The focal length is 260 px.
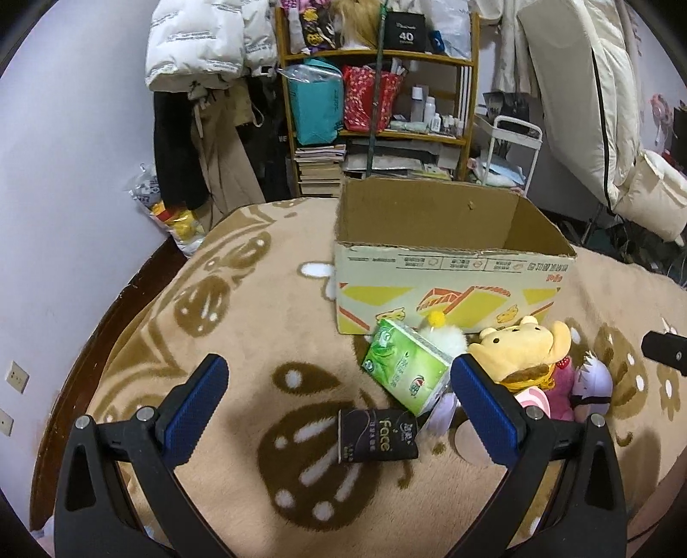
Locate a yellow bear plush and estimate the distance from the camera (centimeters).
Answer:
[521, 350], 19.0 centimeters

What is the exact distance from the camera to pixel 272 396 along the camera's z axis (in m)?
0.226

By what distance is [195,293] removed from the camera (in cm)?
32.0

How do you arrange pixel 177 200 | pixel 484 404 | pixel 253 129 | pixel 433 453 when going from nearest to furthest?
pixel 484 404 → pixel 433 453 → pixel 177 200 → pixel 253 129

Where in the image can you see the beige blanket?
[241, 343]

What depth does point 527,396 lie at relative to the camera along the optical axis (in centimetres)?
16.1

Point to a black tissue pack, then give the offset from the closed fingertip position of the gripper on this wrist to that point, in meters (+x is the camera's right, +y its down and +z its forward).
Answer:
(378, 435), offset (0.031, 0.088, 0.052)

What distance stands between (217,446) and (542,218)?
42.5cm

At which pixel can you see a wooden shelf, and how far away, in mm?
(413, 136), 847 mm

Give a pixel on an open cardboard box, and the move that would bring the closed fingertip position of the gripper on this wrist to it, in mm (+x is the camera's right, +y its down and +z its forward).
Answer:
[446,274], offset (88, -39, 74)

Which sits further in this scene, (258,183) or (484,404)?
(258,183)

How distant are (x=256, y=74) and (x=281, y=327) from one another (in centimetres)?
85.4

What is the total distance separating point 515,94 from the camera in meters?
0.562

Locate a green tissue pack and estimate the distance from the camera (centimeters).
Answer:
(406, 368), 19.5 centimeters

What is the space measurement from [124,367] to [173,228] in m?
0.851

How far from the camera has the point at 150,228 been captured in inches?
36.75

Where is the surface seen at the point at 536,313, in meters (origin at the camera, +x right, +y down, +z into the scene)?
(0.219, 0.037, 0.234)

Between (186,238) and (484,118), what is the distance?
1.269 m

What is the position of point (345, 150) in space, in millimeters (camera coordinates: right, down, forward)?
(21, -498, 934)

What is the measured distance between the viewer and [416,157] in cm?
96.5

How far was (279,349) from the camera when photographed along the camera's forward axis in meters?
0.262

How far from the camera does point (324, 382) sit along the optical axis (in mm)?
234

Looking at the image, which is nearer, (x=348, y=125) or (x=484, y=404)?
(x=484, y=404)
